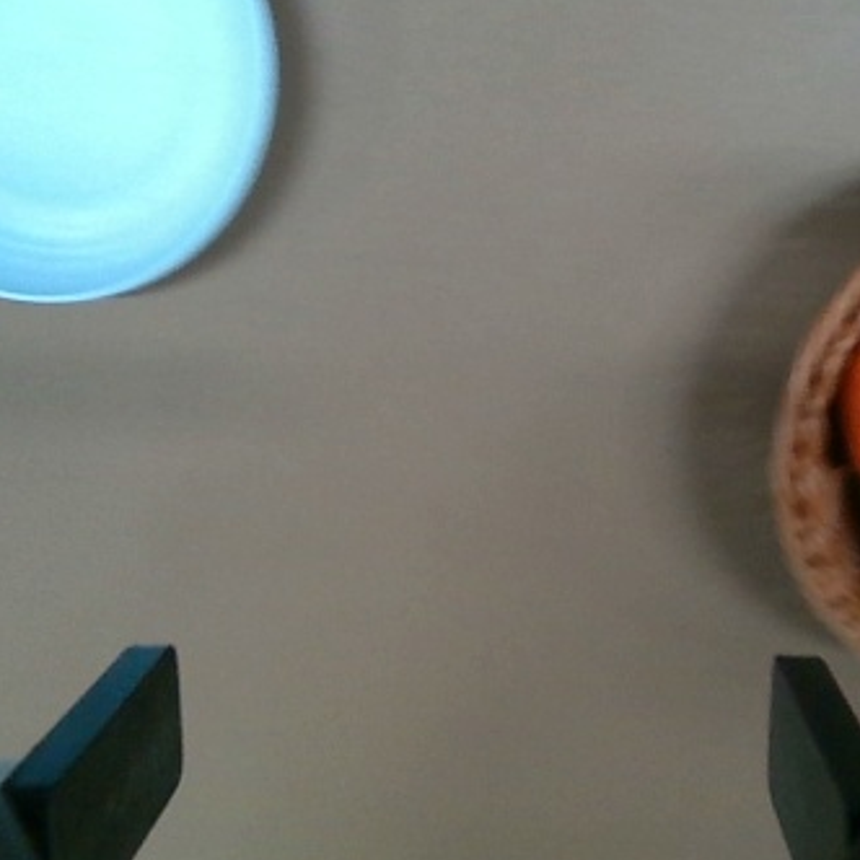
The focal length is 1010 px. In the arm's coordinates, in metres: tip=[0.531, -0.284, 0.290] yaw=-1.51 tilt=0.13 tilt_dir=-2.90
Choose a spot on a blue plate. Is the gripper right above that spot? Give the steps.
Blue plate: pixel (22, 50)
Going straight down, the gripper lands at: (500, 329)
Offset right in the image ≈ -0.196 m
Offset up in the image ≈ 0.127 m
Image right, in the arm's axes = (cos(yaw), sin(yaw)) = (cos(-1.51), sin(-1.51)) = (0.061, -0.998)
Image up, in the arm's axes = (-sin(yaw), cos(yaw)) = (0.998, 0.061)
Move = offset right × image right + offset up × image up = -0.196 × (0.061, -0.998) + 0.127 × (0.998, 0.061) = (0.115, 0.203) m
Target = tip + move = (0.531, -0.284) + (0.115, 0.203) = (0.646, -0.081) m
Length of the move = √(0.115² + 0.203²) = 0.233 m
Lined up (within 0.02 m)? 0.233 ≥ 0.02, so no
